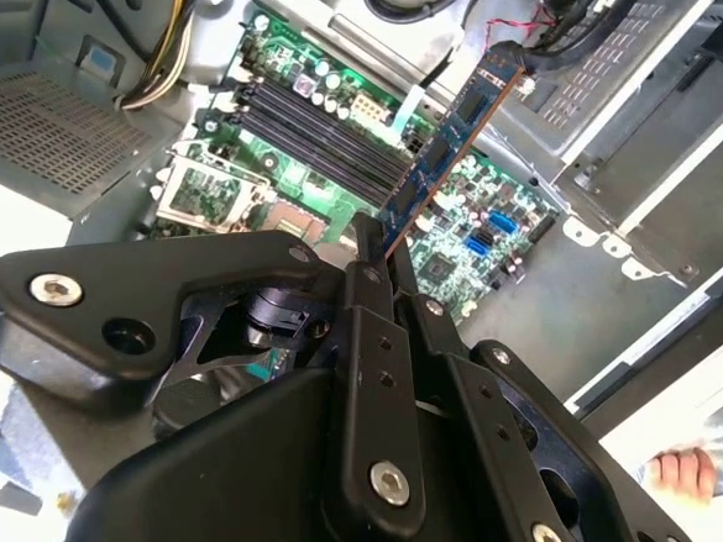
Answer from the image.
- Estimate the camera's range to point (61,352). In inches, please.
- 2.5 in from the camera.
- i need the depth for point (344,521)
In inches, please.
- 2.4 in from the camera.
- Is point (90,478) or is point (514,253) the farther one from the camera?
- My answer is point (514,253).
- How far apart are point (90,478) and point (295,412) in real space, point to point? In inches, please.
- That's roughly 1.1 in.
- Guess how far point (357,383) is from the lens. In inches, please.
- It's about 3.1 in away.
- How far from the camera would you say point (338,458) is? In inches, please.
- It's roughly 2.6 in from the lens.
